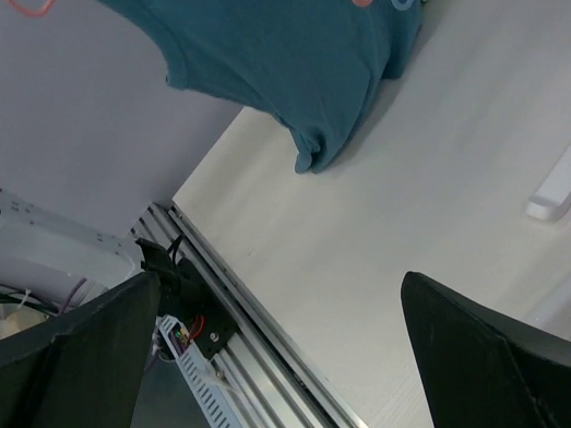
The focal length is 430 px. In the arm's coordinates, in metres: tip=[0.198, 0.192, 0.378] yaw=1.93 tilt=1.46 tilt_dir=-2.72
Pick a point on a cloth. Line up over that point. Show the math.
Cloth: at (270, 46)
Where the gripper would land: (497, 414)
Error right in the image ~ -0.094 m
Error up in the image ~ 0.352 m
Image right, in the arm's axes = (cos(yaw), sin(yaw)) = (cos(1.93), sin(1.93)) = (-0.352, 0.936)
Image up, in the arm's axes = (-sin(yaw), cos(yaw)) = (-0.936, -0.352)
Move = error right * image right + error up * image up = -0.094 * (-0.352, 0.936) + 0.352 * (-0.936, -0.352) = (-0.296, -0.212) m
Goal = tip + move = (0.198, 0.192) + (-0.296, -0.212) = (-0.098, -0.020) m
Length of the move = sqrt((-0.296)**2 + (-0.212)**2) = 0.364 m
Already lined up (within 0.02 m)? 0.364 >= 0.02, so no
